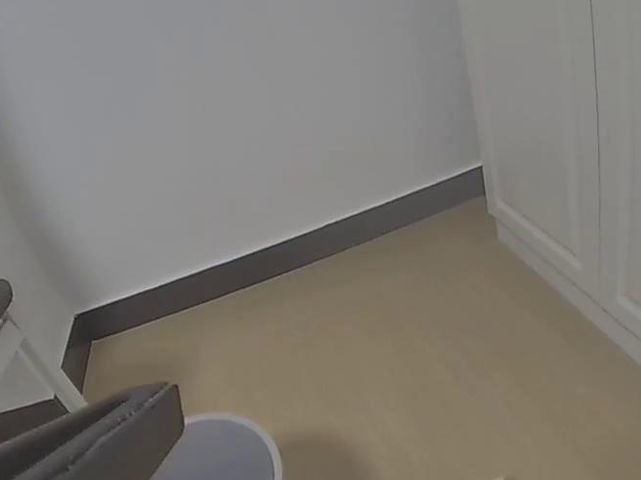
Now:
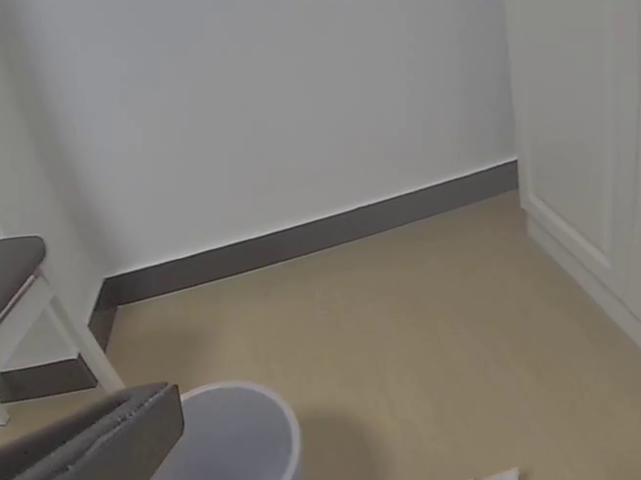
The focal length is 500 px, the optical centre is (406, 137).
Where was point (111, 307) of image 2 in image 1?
[84, 344]
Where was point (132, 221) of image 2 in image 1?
[98, 253]
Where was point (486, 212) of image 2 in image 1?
[454, 221]
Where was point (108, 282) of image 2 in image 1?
[79, 318]
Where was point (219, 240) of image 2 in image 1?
[189, 268]
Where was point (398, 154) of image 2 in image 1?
[362, 169]
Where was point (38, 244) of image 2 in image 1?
[4, 288]
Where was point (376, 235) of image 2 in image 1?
[347, 251]
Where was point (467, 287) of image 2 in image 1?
[441, 298]
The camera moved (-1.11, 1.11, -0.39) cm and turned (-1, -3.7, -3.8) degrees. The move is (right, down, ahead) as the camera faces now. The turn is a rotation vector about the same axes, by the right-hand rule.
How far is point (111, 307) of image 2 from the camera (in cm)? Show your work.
In image 1: (84, 344)
Lens distortion: too large to triangulate
Depth ≈ 112.3 cm
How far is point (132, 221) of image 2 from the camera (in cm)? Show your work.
In image 1: (98, 253)
Lens distortion: too large to triangulate
Depth ≈ 110.6 cm
